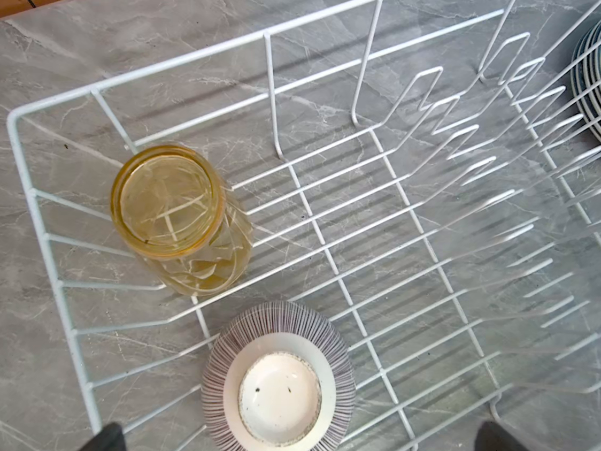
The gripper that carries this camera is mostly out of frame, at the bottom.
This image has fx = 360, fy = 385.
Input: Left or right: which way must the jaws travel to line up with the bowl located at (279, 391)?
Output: Left
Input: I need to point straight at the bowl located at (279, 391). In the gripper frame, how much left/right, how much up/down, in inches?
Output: Left: 0.4in, then down: 3.3in
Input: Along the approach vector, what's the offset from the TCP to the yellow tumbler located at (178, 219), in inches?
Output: 4.9in
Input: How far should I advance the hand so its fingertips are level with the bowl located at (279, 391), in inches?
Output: 3.6in
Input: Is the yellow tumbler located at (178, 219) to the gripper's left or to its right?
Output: Left
